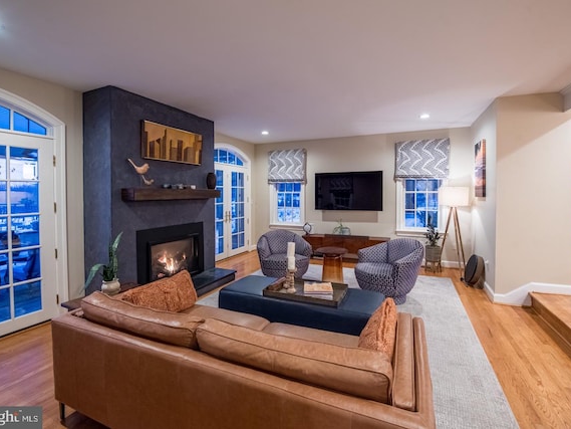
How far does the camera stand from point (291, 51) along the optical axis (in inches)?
99.5

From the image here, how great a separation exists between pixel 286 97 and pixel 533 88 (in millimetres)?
2892

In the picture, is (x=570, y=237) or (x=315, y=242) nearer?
(x=570, y=237)

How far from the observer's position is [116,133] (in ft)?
11.5

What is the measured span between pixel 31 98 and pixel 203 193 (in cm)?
218

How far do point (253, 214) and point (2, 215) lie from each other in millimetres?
4728

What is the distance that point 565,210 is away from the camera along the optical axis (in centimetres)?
341

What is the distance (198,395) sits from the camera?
4.41ft

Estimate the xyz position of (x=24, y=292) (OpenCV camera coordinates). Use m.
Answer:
(-2.80, 0.84, 3.23)

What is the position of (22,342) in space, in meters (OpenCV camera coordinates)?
(-2.55, 1.24, 2.92)

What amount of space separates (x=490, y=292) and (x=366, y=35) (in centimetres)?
357

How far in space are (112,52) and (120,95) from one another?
99 centimetres

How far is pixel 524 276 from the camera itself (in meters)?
3.57

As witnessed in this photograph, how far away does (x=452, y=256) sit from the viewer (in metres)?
5.43

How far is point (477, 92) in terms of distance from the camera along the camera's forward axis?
3462 millimetres

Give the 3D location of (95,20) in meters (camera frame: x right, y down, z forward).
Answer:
(-1.34, -1.37, 2.11)

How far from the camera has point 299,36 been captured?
7.46 feet

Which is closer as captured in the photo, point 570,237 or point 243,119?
point 570,237

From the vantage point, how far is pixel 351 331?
7.76ft

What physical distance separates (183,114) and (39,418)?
3742 mm

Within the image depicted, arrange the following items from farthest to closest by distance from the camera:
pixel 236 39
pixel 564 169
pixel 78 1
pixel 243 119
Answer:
pixel 243 119 > pixel 564 169 > pixel 236 39 > pixel 78 1

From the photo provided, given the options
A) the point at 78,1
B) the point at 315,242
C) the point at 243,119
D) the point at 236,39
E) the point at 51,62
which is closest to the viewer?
the point at 78,1
